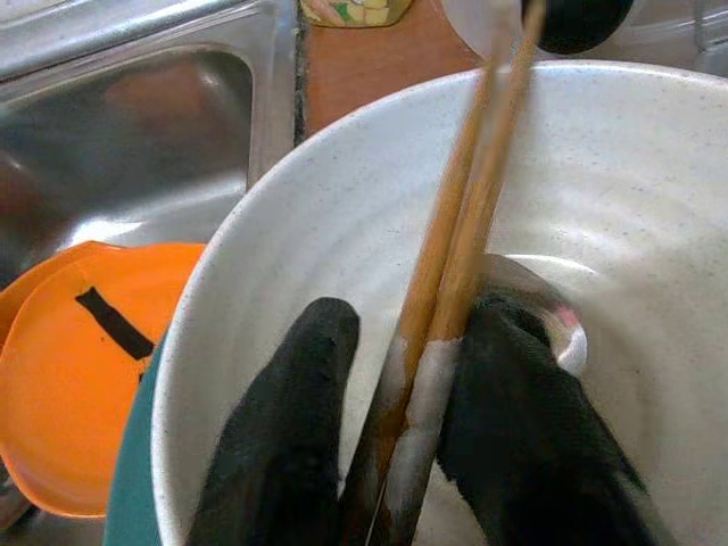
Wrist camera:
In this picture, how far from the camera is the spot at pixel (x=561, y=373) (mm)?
68 millimeters

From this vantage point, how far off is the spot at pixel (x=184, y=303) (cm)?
12.3 centimeters

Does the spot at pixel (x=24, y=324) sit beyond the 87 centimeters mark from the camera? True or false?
false

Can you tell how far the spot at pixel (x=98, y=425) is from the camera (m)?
0.335 meters

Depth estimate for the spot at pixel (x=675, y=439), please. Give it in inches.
4.8 inches

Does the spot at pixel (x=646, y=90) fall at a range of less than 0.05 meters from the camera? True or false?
false

